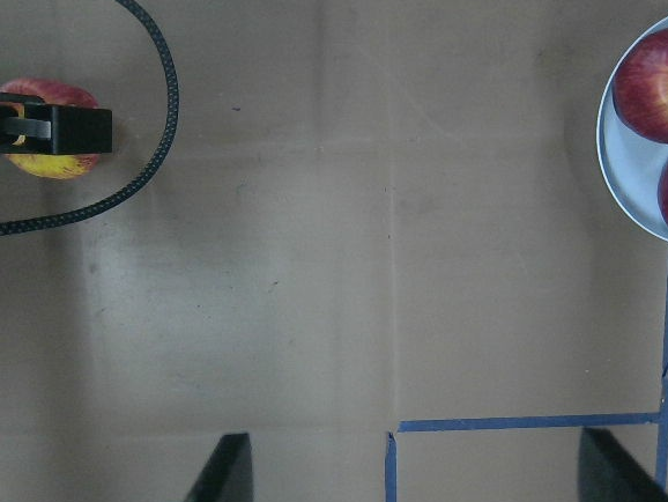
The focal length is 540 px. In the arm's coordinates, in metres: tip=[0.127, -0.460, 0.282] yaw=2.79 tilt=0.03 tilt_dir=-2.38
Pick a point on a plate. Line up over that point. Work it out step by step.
Plate: pixel (632, 162)
Spot straight below the gripper: (386, 294)
Error right in the image ~ 0.193 m
Error up in the image ~ 0.101 m
Image right, in the arm's axes = (cos(yaw), sin(yaw)) = (cos(2.79), sin(2.79)) = (-0.939, 0.344)
Image up, in the arm's axes = (-sin(yaw), cos(yaw)) = (-0.344, -0.939)
Move = error right * image right + error up * image up = 0.193 * (-0.939, 0.344) + 0.101 * (-0.344, -0.939) = (-0.216, -0.028) m
Goal = tip + move = (0.127, -0.460) + (-0.216, -0.028) = (-0.089, -0.488) m
Length of the move = sqrt((-0.216)**2 + (-0.028)**2) = 0.218 m
Lined up before the move (within 0.02 m)? 0.218 >= 0.02, so no
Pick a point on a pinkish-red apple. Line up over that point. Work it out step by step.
Pinkish-red apple: pixel (58, 93)
Spot straight below the gripper: (386, 294)
Error right in the image ~ -0.220 m
Error up in the image ~ 0.153 m
Image right, in the arm's axes = (cos(yaw), sin(yaw)) = (cos(2.79), sin(2.79)) = (-0.939, 0.344)
Image up, in the arm's axes = (-sin(yaw), cos(yaw)) = (-0.344, -0.939)
Move = error right * image right + error up * image up = -0.220 * (-0.939, 0.344) + 0.153 * (-0.344, -0.939) = (0.154, -0.219) m
Goal = tip + move = (0.127, -0.460) + (0.154, -0.219) = (0.281, -0.679) m
Length of the move = sqrt(0.154**2 + (-0.219)**2) = 0.268 m
Lined up before the move (within 0.02 m)? 0.268 >= 0.02, so no
